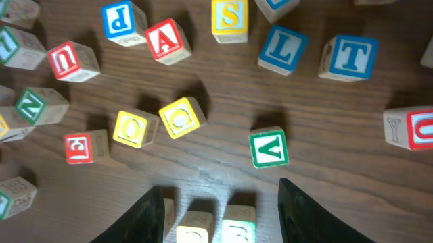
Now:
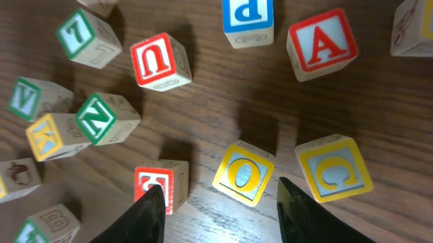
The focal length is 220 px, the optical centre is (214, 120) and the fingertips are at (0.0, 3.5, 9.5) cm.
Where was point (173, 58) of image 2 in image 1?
[78, 58]
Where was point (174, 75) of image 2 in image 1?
[80, 69]
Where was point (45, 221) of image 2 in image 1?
[7, 187]
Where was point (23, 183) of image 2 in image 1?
out of view
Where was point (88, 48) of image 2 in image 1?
[17, 55]
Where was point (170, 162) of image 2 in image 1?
[92, 130]
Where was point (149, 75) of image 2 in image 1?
[63, 71]
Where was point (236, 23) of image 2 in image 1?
[113, 32]
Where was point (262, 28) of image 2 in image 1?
[129, 33]
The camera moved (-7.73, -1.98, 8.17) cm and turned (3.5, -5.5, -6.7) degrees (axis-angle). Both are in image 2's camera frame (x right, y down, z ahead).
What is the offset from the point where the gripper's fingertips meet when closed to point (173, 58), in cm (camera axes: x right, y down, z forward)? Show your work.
In image 1: (78, 58)
Lens distortion: small
With the camera's turn undone = (78, 58) rotated by (-3.5, 5.5, 6.7) degrees = (114, 62)
Disparity in x = 114 - 173 = -59 px
Pixels from centre = 114 - 214 = -100 px
Depth = (focal length * move right - pixels from centre * move ahead) / disparity = (220 * (-7.73) - (-100) * 8.17) / (-59) = (-1700.6 - (-817)) / (-59) = -883.6 / (-59) = 15.0 cm
Right of the camera = (x - centre x) * depth / focal length = (173 - 214) * 15.0 / 220 = -2.8 cm
Down from the camera = (y - centre y) * depth / focal length = (58 - 120) * 15.0 / 220 = -4.2 cm
From the fingertips = (right, down, depth) - fingertips = (-2.8, -4.2, 15.0) - (0.0, 3.5, 9.5) = (-2.8, -7.7, 5.5) cm
Between the fingers? no
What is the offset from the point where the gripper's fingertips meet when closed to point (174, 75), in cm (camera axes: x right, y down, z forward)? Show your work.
In image 1: (80, 69)
Lens distortion: small
With the camera's turn undone = (80, 69) rotated by (-3.5, 5.5, 6.7) degrees = (114, 72)
Disparity in x = 114 - 174 = -60 px
Pixels from centre = 114 - 214 = -100 px
Depth = (focal length * move right - pixels from centre * move ahead) / disparity = (220 * (-7.73) - (-100) * 8.17) / (-60) = (-1700.6 - (-817)) / (-60) = -883.6 / (-60) = 14.7 cm
Right of the camera = (x - centre x) * depth / focal length = (174 - 214) * 14.7 / 220 = -2.7 cm
Down from the camera = (y - centre y) * depth / focal length = (75 - 120) * 14.7 / 220 = -3.0 cm
From the fingertips = (right, down, depth) - fingertips = (-2.7, -3.0, 14.7) - (0.0, 3.5, 9.5) = (-2.7, -6.5, 5.2) cm
Between the fingers? no
